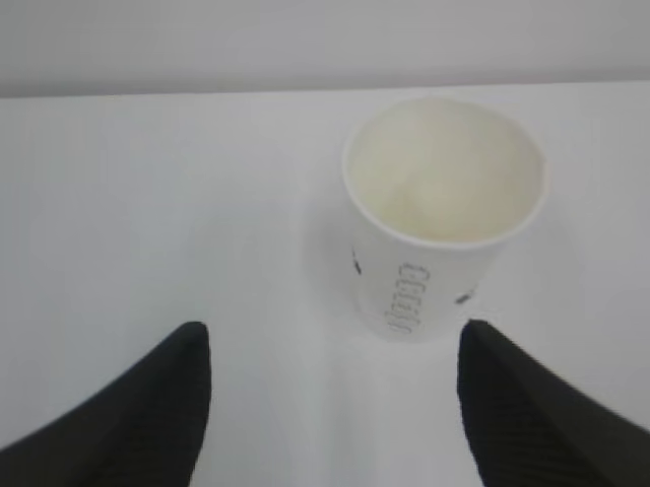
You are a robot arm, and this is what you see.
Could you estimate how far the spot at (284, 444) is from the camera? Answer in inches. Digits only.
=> 9.6
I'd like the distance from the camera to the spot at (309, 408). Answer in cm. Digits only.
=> 25.4
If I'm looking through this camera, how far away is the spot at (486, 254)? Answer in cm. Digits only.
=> 18.6
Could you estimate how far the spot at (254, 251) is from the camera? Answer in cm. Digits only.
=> 31.8
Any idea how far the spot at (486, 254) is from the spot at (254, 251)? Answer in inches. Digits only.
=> 6.6
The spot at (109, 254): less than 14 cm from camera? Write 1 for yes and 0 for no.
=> 0
